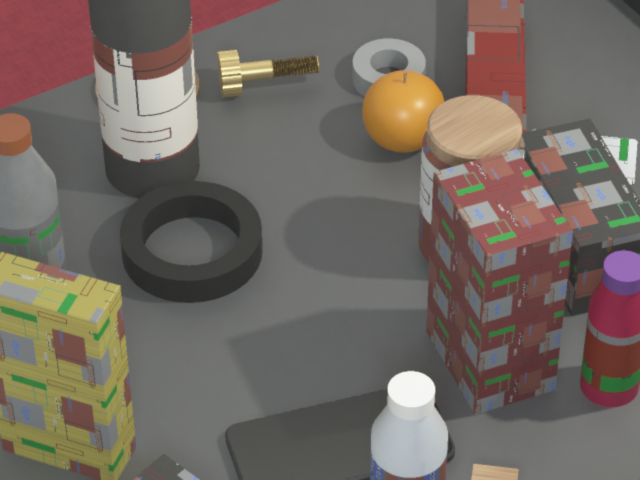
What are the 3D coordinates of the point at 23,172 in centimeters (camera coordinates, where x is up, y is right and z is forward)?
(4.7, -20.8, 152.2)

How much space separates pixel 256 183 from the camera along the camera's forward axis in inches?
68.16

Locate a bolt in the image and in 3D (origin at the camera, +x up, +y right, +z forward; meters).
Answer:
[258, 70], at (0.140, -0.051, 1.792)

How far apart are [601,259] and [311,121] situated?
307 mm

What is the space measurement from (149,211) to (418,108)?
0.23 m

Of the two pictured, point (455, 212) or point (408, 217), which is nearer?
point (455, 212)

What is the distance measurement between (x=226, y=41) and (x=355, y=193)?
0.711 feet

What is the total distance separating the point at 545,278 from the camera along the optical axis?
148.4cm

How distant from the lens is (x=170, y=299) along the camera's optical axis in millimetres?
1639

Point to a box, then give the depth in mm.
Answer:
[497,280], 1466 mm

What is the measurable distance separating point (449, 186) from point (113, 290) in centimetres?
24.5

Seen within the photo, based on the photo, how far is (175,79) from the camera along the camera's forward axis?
5.393ft

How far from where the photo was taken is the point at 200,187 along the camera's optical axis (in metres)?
1.69

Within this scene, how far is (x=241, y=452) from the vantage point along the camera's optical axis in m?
1.52

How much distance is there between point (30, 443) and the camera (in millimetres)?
1519

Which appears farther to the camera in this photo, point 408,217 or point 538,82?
point 538,82

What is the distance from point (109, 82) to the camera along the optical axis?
164.4 centimetres

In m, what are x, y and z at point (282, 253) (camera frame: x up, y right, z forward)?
(-0.010, -0.029, 1.676)

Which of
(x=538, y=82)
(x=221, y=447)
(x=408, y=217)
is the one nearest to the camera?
(x=221, y=447)
